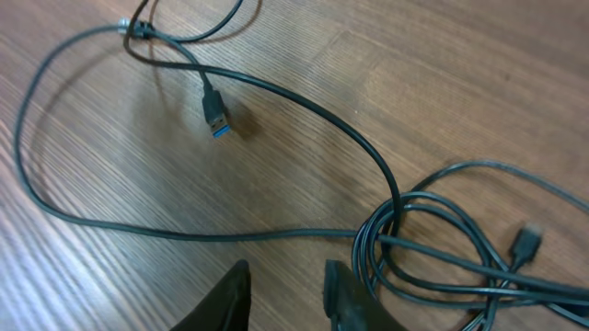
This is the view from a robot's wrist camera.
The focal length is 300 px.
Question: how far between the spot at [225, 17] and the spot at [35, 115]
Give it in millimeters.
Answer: 171

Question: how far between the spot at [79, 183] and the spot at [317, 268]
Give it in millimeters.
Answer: 177

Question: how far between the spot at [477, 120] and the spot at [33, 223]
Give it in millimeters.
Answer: 306

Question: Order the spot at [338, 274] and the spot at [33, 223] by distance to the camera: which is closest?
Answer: spot at [338, 274]

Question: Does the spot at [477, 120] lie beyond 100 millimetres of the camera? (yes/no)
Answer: yes

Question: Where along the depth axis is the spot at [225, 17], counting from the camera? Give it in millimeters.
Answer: 243

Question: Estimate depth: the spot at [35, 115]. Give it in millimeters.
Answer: 236

